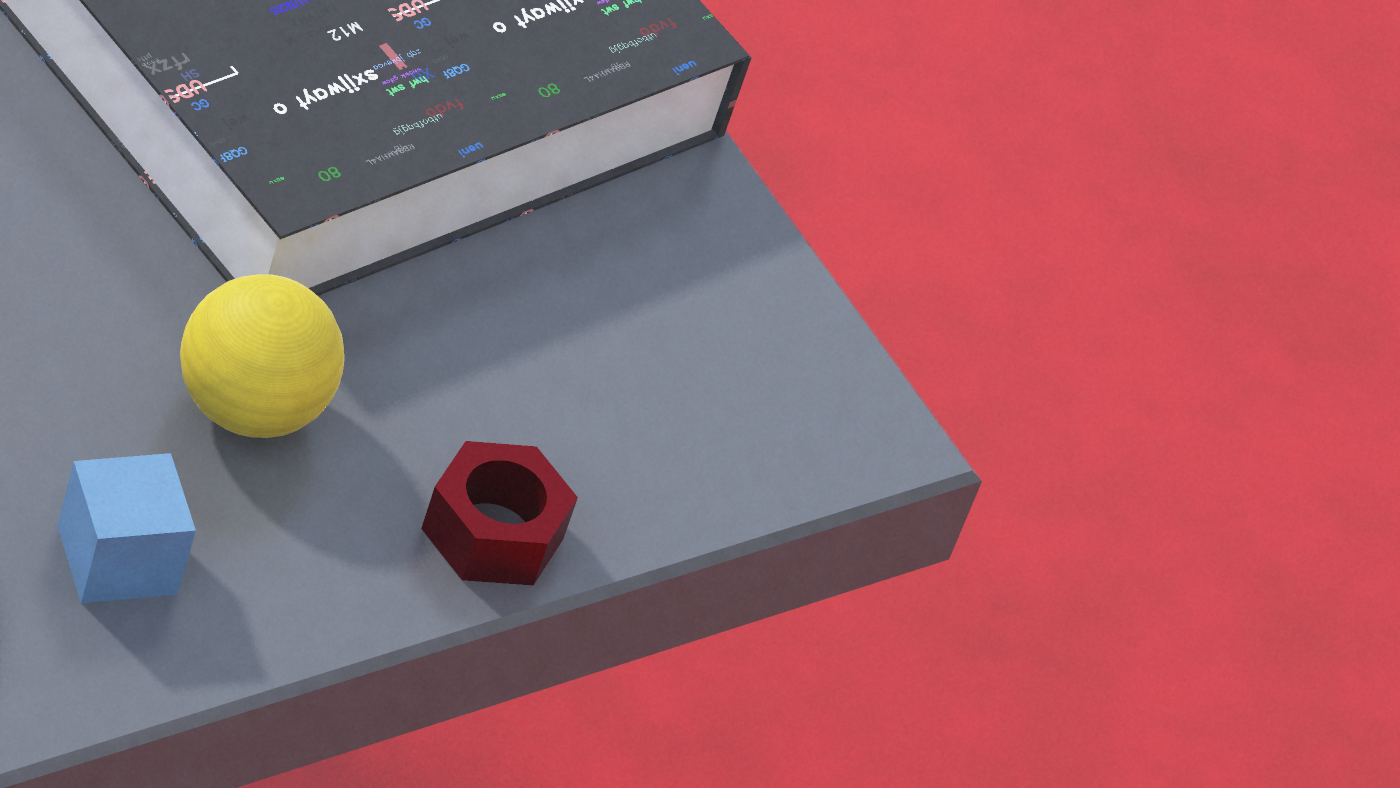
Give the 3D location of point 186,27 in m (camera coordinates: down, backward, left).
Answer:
(-0.077, -1.265, 0.107)

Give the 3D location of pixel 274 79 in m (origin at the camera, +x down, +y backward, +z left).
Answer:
(-0.066, -1.261, 0.089)

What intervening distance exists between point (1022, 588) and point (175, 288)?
95.3cm

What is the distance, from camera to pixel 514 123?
4.164 feet

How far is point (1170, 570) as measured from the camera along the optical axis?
2.20 meters

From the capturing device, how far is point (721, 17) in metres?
2.33

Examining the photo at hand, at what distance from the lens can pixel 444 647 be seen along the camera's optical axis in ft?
3.96

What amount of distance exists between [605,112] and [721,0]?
1.06 metres

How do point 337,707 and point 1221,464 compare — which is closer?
point 337,707

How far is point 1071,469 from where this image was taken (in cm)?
221.7

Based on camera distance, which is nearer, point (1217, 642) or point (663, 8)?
point (663, 8)

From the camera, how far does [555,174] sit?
4.228 ft

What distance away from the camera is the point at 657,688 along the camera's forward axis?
2.10m

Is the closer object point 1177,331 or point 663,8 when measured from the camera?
point 663,8

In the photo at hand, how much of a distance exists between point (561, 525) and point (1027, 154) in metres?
1.12

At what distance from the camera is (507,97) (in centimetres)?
127.4

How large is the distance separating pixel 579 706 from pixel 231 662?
2.956 ft
